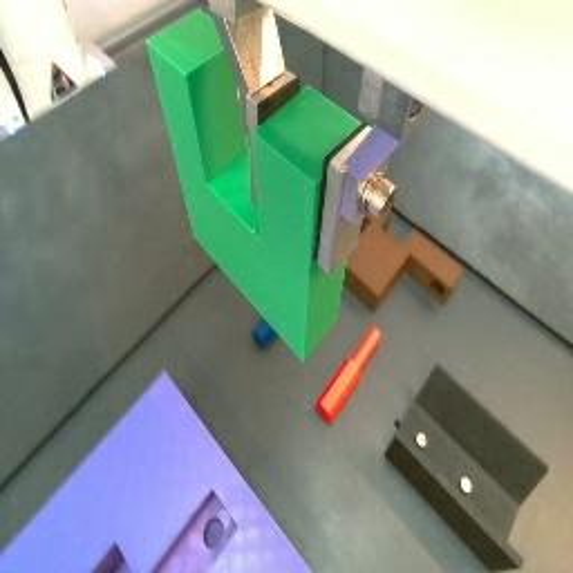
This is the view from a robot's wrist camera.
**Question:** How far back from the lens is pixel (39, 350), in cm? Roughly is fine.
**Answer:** 36 centimeters

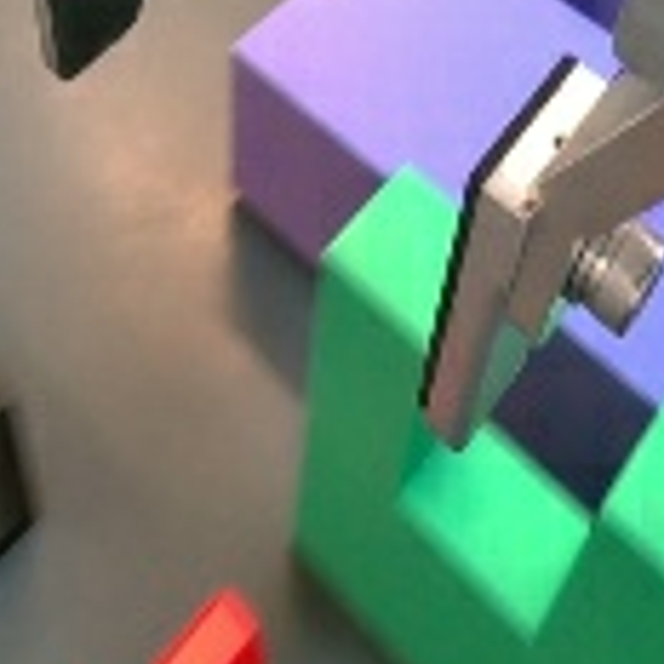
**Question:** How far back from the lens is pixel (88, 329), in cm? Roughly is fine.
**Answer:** 30 centimeters

